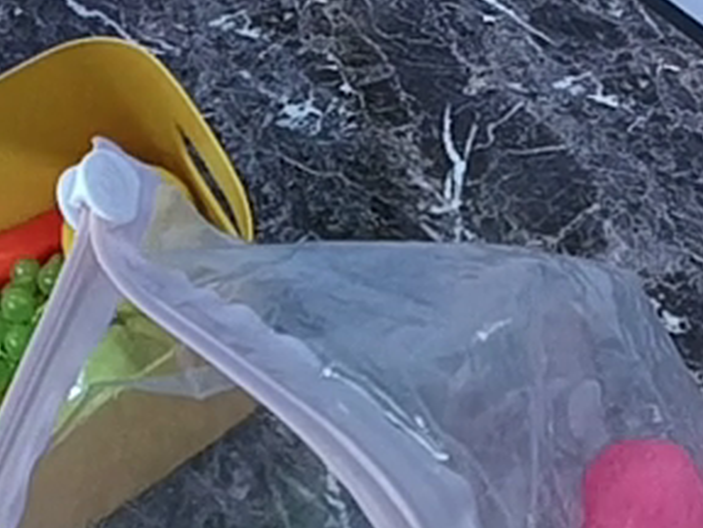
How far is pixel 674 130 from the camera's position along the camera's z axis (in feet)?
1.581

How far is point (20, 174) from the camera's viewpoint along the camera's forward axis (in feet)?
1.521

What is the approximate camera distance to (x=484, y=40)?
0.541 meters

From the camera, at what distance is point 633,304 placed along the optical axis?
41.7cm

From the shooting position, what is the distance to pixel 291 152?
51.3cm

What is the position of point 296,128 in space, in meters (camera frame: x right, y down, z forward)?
(-0.035, -0.085, 0.523)

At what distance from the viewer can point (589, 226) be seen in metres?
0.454

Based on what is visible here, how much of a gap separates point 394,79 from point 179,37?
168 millimetres

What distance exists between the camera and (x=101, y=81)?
1.440 feet

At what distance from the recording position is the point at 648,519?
0.299 meters

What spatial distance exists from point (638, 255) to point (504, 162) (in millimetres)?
98

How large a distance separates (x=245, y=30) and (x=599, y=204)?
0.918ft

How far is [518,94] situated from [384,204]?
0.116m

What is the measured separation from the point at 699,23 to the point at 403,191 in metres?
0.260

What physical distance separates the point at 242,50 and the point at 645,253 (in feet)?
1.002

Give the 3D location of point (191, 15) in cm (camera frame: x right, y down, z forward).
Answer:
(-12.1, -18.3, 59.7)

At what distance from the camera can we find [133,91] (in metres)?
0.438

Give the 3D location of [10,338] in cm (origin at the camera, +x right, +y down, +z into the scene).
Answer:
(-18.5, 3.8, 42.8)
